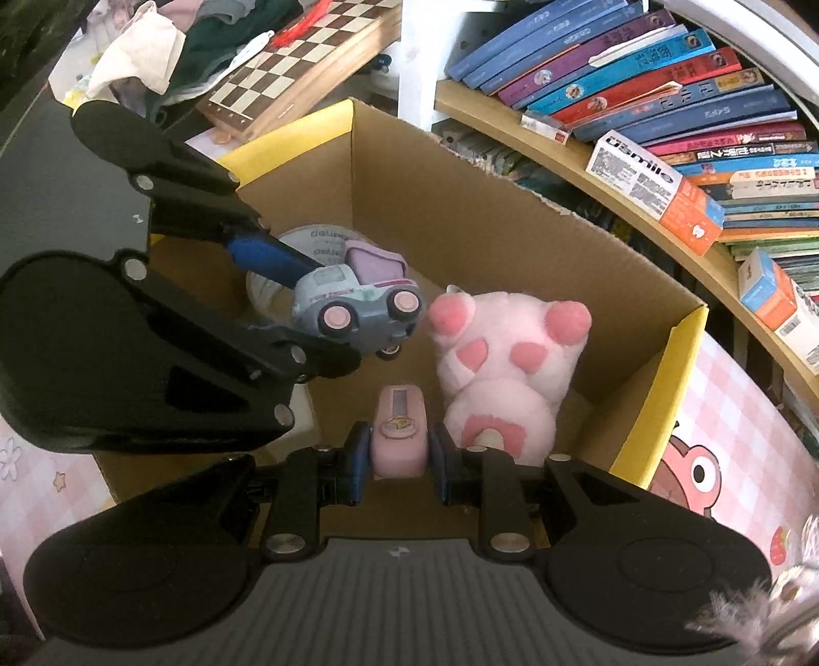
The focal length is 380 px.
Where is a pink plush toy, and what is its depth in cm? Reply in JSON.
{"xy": [507, 350], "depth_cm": 17.5}
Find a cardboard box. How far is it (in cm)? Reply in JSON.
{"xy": [624, 165], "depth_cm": 28.0}
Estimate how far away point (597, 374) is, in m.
0.204
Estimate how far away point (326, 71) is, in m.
0.341
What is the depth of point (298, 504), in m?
0.070
